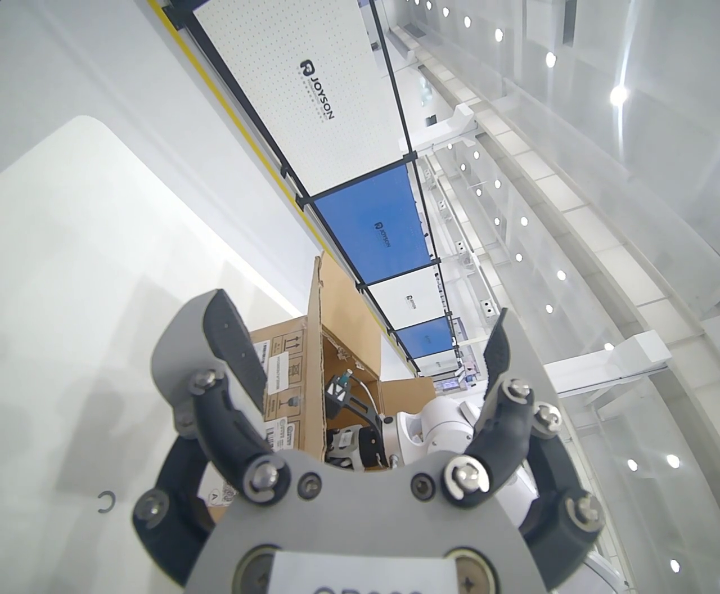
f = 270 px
quick q: the box @ (287, 360) farther from cam than the spot at (512, 198)? Reply YES or NO.
=> NO.
Could you estimate how far the spot at (305, 211) is from the camera? (in feet) Leave out the unit.
=> 8.7
Pick the farther one: the spot at (242, 95) or the spot at (599, 324).
=> spot at (599, 324)
Please identify which of the spot at (284, 365) and the spot at (461, 264) is nearest the camera.
=> spot at (284, 365)
Distance of the spot at (297, 76) from the lens? (in feet) Leave out the unit.
=> 6.0
